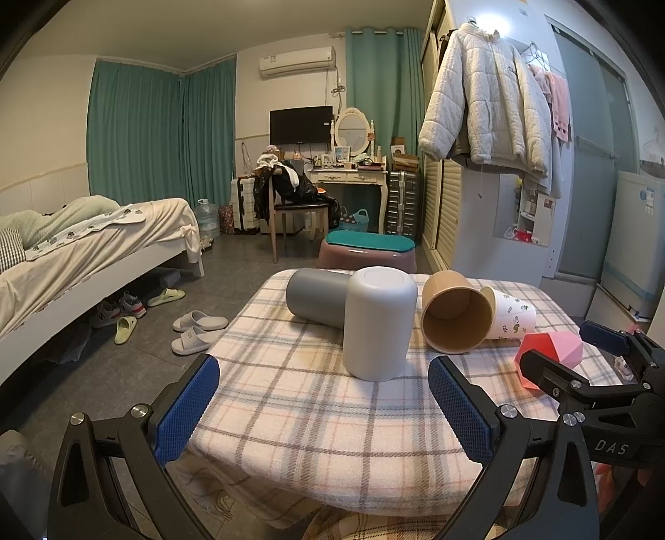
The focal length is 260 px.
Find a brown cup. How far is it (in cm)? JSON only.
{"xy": [456, 321], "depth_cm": 32.0}
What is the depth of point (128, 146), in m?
2.060
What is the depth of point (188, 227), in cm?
149.8
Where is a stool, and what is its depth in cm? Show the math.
Pixel: (345, 250)
Endpoints: (320, 248), (414, 254)
Size in pixels = √((414 - 320)² + (254 - 248)²) = 94 px
Physical size ≈ 31.6 cm
Depth = focal length · physical size / size in pixels = 260 · 31.6 / 94 = 87.4 cm
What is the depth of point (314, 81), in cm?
223.3
